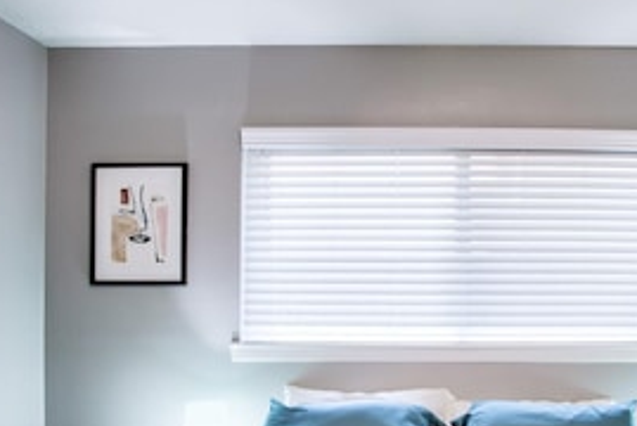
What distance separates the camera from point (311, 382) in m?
3.01

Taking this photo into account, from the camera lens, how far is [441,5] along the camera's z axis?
2694 millimetres

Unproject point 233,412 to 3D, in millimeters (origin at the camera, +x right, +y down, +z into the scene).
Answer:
(-350, 866, 3069)

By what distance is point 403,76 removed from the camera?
3124mm

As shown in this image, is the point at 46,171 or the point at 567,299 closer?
the point at 567,299

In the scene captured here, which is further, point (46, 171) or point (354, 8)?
point (46, 171)

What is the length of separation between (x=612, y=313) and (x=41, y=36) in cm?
267

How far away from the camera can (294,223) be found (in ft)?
10.3

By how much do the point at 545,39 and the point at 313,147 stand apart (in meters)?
1.08

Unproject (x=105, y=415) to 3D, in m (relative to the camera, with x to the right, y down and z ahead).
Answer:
(-0.89, 0.89, 3.20)

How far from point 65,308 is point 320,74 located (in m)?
1.50

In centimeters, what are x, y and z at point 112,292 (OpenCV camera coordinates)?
(-86, 36, 326)

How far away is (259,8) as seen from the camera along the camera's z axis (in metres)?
2.86

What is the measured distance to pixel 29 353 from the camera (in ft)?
10.5

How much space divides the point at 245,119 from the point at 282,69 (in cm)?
27

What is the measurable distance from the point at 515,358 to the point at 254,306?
1.15 meters

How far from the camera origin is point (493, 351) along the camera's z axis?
2.87 m

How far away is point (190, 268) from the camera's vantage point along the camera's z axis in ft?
10.5

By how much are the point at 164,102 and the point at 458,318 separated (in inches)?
62.2

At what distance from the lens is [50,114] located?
3424 millimetres
